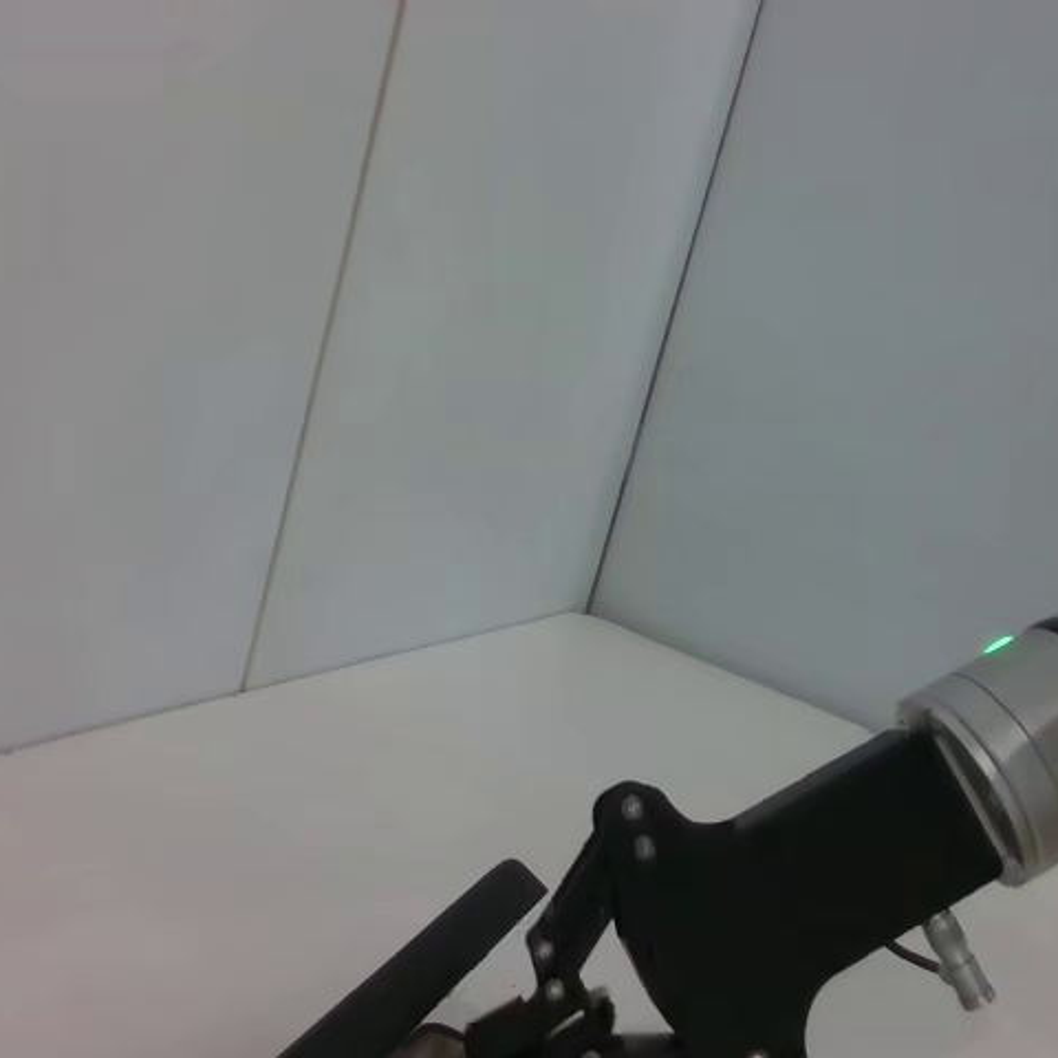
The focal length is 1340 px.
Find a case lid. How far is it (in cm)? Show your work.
Location: (422, 970)
Edge pixels: (395, 952), (438, 1002)
Apparent span = sqrt((438 - 395)^2 + (1002 - 952)^2) = 66 px
Actual span: about 1.6 cm
Distance = focal length * actual span / apparent span = 1340 * 1.6 / 66 = 32.5 cm
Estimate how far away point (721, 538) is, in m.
0.97
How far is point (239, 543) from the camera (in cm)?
63.1
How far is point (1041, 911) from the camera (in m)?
0.70
